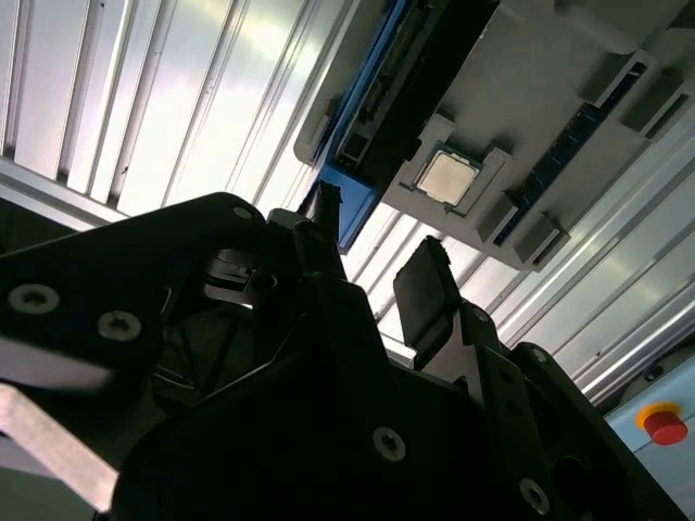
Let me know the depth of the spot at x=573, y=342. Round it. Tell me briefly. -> I'd estimate 0.39 m.
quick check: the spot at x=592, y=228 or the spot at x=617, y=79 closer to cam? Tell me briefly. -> The spot at x=617, y=79, by the look of it.
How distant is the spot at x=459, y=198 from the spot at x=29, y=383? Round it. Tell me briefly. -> Somewhere around 0.28 m.
